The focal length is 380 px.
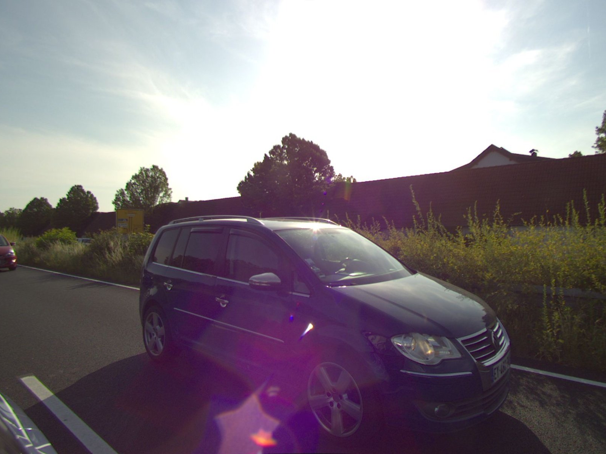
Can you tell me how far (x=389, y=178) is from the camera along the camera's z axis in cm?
3085

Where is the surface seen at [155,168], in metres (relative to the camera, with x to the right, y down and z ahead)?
(-21.25, -8.17, 55.12)

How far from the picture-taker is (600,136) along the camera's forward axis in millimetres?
42272

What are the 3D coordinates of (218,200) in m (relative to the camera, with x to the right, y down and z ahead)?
(-10.51, -3.23, 47.41)

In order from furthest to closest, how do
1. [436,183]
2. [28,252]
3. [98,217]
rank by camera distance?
[98,217] > [436,183] > [28,252]

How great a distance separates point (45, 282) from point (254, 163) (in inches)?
948

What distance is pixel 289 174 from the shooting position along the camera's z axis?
33.3m

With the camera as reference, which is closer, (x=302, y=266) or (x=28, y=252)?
(x=302, y=266)

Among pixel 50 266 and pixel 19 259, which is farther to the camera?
pixel 19 259

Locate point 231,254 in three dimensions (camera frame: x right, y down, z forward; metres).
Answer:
(-1.05, 0.39, 5.61)

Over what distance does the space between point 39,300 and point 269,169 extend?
2474 centimetres

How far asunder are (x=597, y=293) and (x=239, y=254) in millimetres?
4688

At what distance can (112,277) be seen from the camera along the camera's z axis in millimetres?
12502

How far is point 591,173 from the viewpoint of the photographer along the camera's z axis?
20.9 metres

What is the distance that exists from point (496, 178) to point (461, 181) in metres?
2.30

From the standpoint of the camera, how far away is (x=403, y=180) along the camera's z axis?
98.0 feet

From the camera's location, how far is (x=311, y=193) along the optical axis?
33061mm

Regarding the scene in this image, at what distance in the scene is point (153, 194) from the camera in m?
55.4

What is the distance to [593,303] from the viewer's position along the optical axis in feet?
15.3

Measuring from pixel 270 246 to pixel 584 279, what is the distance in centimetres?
415

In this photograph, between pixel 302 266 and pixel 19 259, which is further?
pixel 19 259

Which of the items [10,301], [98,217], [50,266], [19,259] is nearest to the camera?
[10,301]

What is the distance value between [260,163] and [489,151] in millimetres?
23782
